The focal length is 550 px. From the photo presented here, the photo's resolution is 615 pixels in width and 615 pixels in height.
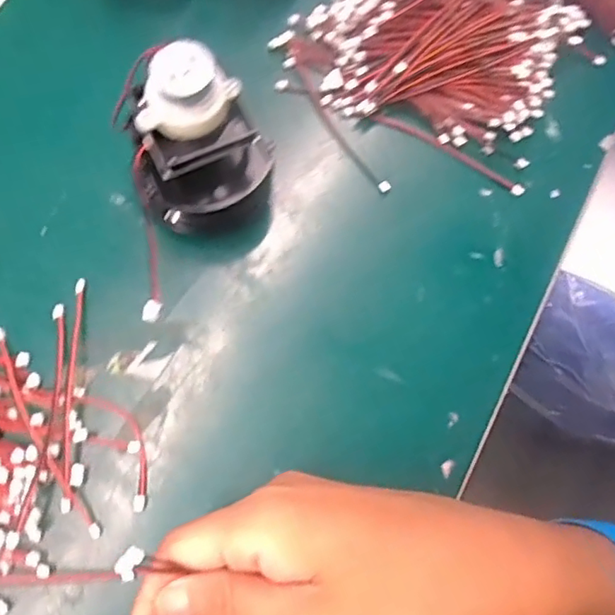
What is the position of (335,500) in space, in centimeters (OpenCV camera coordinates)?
(1.0, 6.9, 19.7)

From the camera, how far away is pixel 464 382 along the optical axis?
27.5 cm

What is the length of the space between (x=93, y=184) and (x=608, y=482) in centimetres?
82.6

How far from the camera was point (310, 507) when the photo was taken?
194 millimetres

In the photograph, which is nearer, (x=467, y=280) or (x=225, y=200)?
(x=225, y=200)

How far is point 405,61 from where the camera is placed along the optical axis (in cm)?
29.7

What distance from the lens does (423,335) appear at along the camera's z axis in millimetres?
281

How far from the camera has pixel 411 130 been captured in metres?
0.307

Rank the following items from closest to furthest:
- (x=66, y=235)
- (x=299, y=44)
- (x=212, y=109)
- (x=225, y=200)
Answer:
(x=212, y=109)
(x=225, y=200)
(x=66, y=235)
(x=299, y=44)

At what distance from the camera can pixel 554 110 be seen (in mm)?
318

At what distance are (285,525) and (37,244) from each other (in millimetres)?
192

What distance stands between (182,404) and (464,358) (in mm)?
142

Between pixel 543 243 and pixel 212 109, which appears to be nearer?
pixel 212 109

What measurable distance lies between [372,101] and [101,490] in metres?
0.239

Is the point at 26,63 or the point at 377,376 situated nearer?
the point at 377,376

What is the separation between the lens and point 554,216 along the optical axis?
11.89 inches

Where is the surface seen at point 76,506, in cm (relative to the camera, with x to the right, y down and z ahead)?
(-10.4, 9.0, 25.0)

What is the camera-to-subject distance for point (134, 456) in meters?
0.256

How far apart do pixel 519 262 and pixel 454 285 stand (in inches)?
1.49

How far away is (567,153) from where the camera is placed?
1.026 feet

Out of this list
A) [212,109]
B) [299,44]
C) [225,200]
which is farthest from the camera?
[299,44]

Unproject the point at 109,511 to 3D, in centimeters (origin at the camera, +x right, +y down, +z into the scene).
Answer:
(-9.0, 9.3, 25.1)

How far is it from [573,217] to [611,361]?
0.235 meters
